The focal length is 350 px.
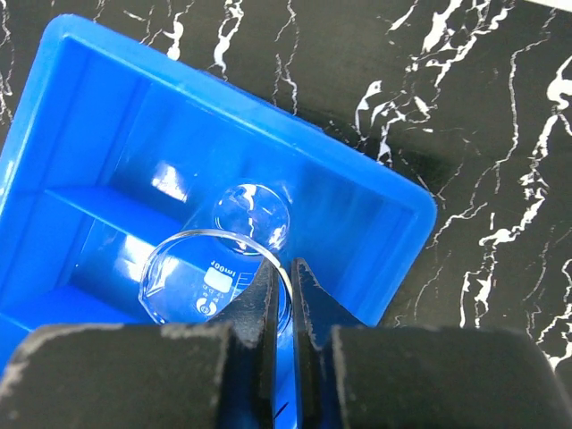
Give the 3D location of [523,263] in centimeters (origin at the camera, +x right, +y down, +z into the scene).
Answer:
(15.8, 3.0, 23.4)

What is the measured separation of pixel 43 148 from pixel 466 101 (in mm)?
248

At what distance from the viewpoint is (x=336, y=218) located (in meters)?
0.24

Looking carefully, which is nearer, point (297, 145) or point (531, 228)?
point (297, 145)

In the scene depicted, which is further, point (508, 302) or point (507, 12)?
point (508, 302)

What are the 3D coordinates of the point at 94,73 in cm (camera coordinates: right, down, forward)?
(-10.4, -7.7, 18.5)

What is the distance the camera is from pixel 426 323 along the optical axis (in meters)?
0.25

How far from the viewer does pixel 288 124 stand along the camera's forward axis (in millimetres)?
153

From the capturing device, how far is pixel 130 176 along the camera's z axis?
24.7 centimetres

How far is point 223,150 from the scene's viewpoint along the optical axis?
23.9 cm

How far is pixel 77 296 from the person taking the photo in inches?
9.92

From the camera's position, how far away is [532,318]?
0.24 metres

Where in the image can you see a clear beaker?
(224,259)

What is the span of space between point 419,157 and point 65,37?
0.680ft

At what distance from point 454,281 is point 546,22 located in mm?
172

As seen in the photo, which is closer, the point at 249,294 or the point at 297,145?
the point at 249,294

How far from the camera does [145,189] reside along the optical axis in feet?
0.81

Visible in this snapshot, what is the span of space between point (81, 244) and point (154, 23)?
6.48 inches
